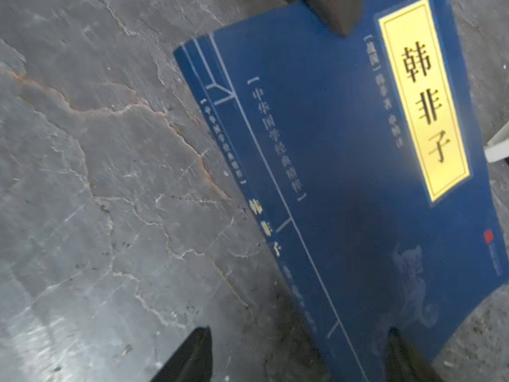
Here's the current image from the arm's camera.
To land the fingertips on the yellow label at 409,33, translate the gripper 6 cm to the right, 8 cm up and 9 cm forward.
Taken left-right from the claw, the navy book at 342,119 is located 2 cm to the right.
The approach-axis offset between the TCP and the navy book at 342,119 is 6 cm.
